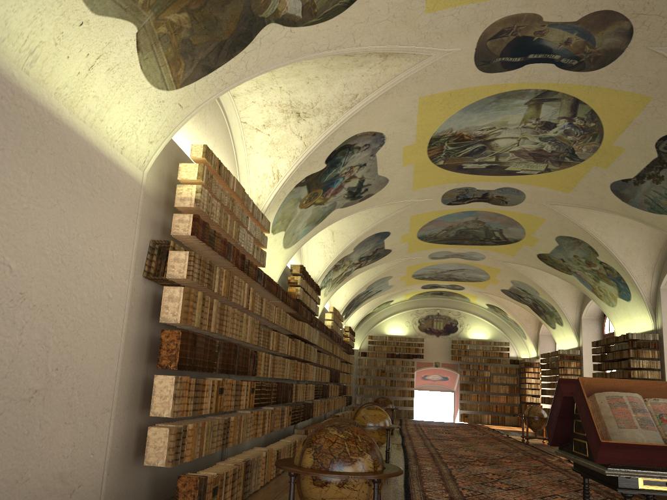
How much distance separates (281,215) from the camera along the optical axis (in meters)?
12.6

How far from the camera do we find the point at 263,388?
36.8 ft

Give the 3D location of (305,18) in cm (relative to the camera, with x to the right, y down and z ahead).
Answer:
(-37, -321, 763)

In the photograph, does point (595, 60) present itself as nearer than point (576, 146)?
Yes

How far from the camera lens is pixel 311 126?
35.6ft

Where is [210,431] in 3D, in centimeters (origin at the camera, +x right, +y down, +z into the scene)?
(-175, 242, 819)

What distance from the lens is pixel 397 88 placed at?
10424mm

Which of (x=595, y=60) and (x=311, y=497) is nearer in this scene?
(x=311, y=497)

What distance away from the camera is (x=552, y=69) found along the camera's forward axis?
33.9ft

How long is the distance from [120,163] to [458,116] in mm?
7725

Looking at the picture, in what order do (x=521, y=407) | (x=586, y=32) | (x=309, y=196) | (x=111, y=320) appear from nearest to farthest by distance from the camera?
(x=111, y=320) → (x=586, y=32) → (x=309, y=196) → (x=521, y=407)

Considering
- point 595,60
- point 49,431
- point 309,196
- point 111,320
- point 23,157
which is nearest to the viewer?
point 23,157

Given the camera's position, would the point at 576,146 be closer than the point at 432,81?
No

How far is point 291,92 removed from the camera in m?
10.2

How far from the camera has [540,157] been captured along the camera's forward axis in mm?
14018

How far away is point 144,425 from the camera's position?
758cm

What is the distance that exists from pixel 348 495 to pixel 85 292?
329 cm

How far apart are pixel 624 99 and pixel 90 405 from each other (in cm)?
1039

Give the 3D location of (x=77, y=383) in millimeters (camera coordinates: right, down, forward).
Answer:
(-2567, 1219, 5785)

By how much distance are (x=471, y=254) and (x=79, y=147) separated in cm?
2051

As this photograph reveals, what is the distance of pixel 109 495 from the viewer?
6.69 metres

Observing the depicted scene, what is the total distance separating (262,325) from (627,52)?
910 centimetres

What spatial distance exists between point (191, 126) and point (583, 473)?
276 inches
